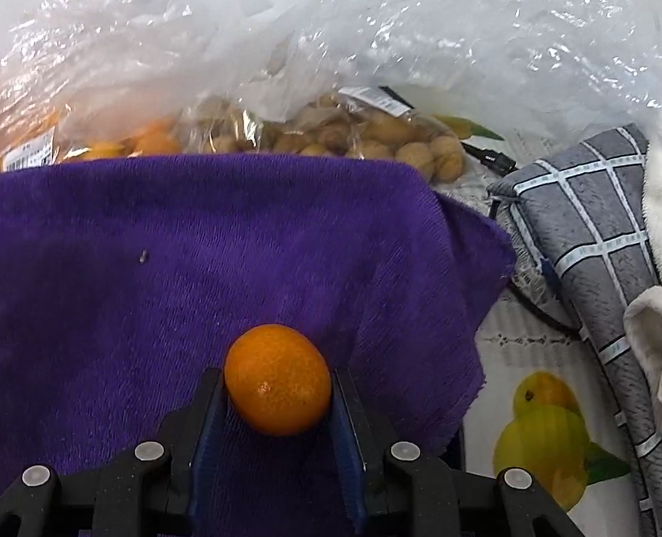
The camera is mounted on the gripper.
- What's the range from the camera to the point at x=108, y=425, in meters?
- 0.115 meters.
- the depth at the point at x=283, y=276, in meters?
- 0.160 meters.
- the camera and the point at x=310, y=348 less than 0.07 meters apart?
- No.
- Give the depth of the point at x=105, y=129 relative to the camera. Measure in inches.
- 7.4 inches.
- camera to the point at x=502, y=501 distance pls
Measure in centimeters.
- 6.1 centimeters.
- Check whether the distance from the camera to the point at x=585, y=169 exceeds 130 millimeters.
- Yes.
